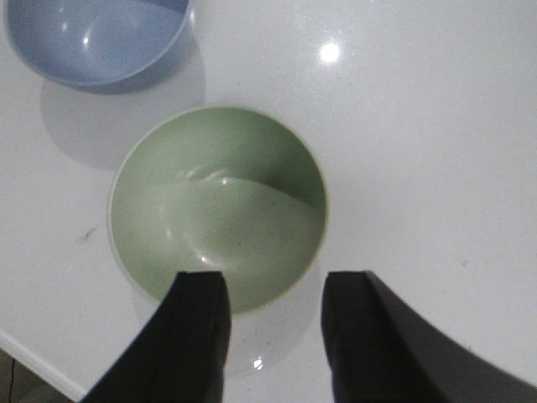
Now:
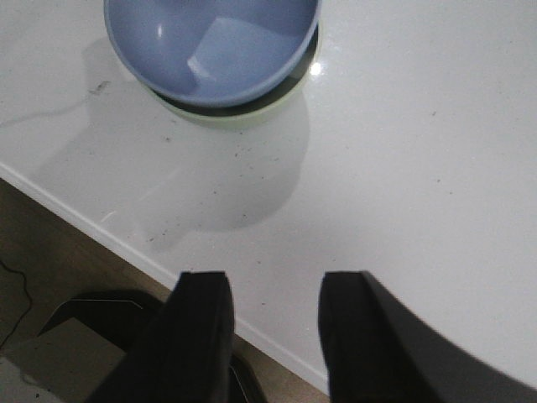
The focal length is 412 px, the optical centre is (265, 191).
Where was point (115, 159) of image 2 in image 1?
[104, 323]
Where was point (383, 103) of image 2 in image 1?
[402, 247]
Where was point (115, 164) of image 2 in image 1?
[104, 329]
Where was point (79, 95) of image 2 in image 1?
[62, 246]
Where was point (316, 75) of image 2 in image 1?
hidden
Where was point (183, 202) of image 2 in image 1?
hidden
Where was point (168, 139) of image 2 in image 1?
hidden
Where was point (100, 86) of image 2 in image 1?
[87, 235]
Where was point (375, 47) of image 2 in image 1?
[391, 175]
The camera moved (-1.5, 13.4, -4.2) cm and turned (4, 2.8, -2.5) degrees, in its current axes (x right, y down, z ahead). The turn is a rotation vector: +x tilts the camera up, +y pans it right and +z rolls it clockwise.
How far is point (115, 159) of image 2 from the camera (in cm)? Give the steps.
Same point in image 1: (104, 323)
Lens distortion: small
Without the rotation = (104, 323) rotated by (-4, -2.8, 2.5) degrees = (69, 351)
Parallax in y = 351 - 159 = 192 px
Pixels from centre = 351 - 191 = 160 px
Depth = (focal length × move down - pixels from centre × move ahead) / parallax = (412 × 13.4 - 160 × (-4.2)) / 192 = (5520.8 - (-672)) / 192 = 6192.8 / 192 = 32.3 cm
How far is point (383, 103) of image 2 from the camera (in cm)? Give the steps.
Same point in image 1: (402, 247)
Lens distortion: small
Without the rotation = (402, 247) rotated by (-4, -2.8, 2.5) degrees = (378, 281)
Parallax in y = 281 - 103 = 178 px
Pixels from centre = 281 - 191 = 90 px
Depth = (focal length × move down - pixels from centre × move ahead) / parallax = (412 × 13.4 - 90 × (-4.2)) / 178 = (5520.8 - (-378)) / 178 = 5898.8 / 178 = 33.1 cm
